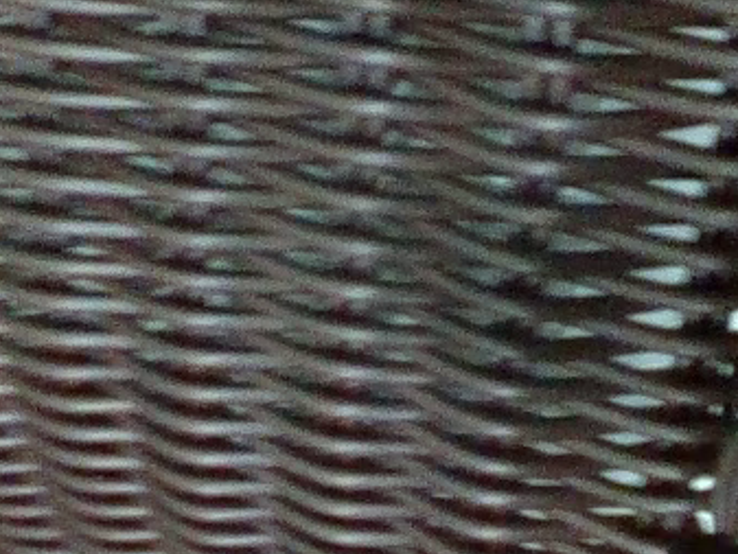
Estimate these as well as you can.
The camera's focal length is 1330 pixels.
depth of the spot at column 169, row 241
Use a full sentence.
Seen from the camera, the spot at column 169, row 241 lies at a depth of 0.212 metres.
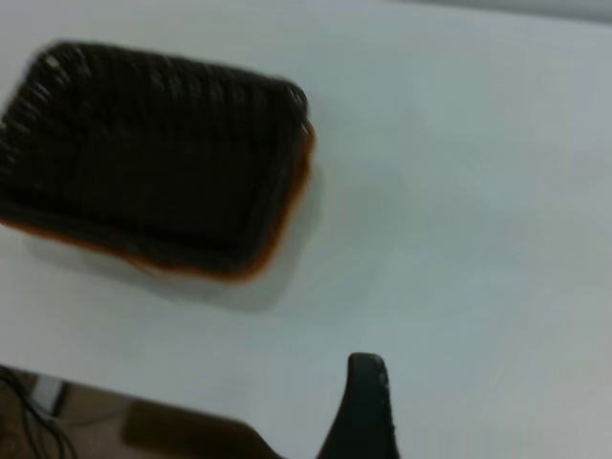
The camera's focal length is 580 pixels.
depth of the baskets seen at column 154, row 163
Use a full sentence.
Seen from the camera, the baskets seen at column 154, row 163 lies at a depth of 0.654 metres.
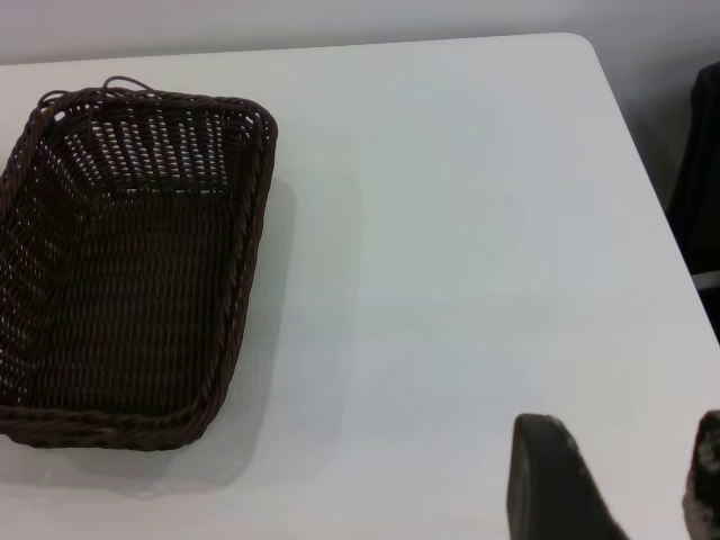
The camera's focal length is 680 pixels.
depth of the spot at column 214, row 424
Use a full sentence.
Seen from the camera, the spot at column 214, row 424 lies at a depth of 0.493 metres.
